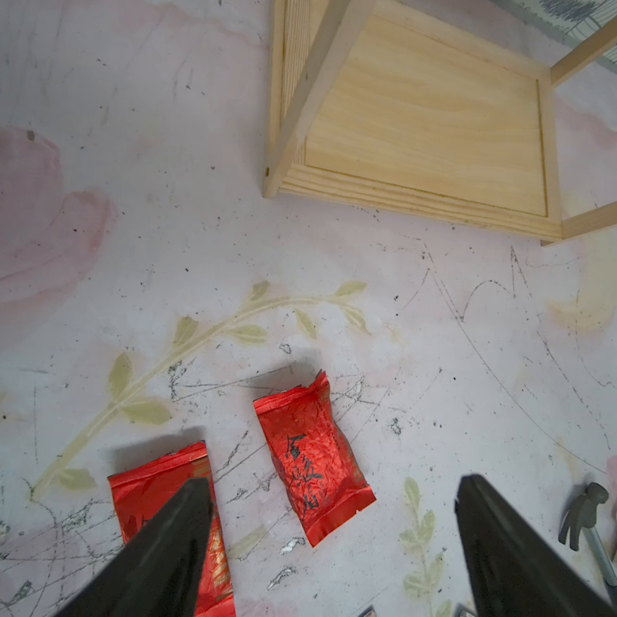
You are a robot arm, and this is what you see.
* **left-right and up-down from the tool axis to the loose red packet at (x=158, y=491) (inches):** 4.2 left; 4.0 down
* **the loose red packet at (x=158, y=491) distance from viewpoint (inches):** 8.2
